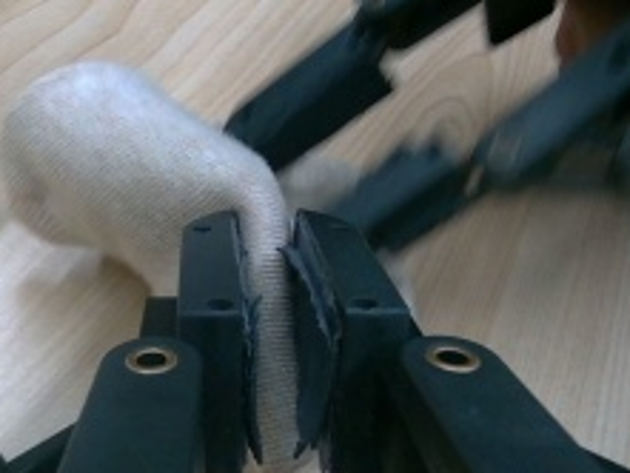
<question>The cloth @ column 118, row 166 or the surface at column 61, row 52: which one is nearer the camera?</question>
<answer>Pretty sure it's the cloth @ column 118, row 166.</answer>
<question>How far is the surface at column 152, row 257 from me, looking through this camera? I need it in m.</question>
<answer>Roughly 0.104 meters from the viewpoint.</answer>
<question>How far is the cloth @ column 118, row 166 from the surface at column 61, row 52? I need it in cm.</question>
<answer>roughly 11.7 centimeters</answer>
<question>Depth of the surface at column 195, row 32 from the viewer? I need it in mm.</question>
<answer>Maybe 217 millimeters.</answer>
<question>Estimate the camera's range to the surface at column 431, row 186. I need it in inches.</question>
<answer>It's roughly 4.8 inches from the lens.</answer>
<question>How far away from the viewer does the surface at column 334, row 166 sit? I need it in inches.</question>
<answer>7.7 inches, roughly.</answer>
